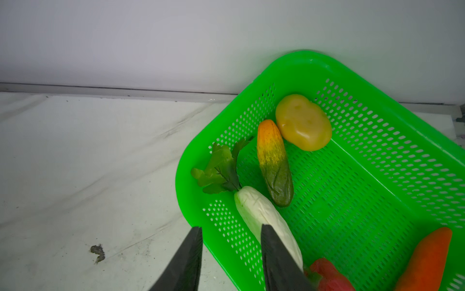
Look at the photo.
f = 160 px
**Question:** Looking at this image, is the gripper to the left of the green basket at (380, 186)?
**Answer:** Yes.

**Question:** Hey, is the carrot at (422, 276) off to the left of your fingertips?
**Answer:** No.

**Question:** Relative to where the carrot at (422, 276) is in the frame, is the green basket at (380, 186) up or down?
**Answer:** Up.

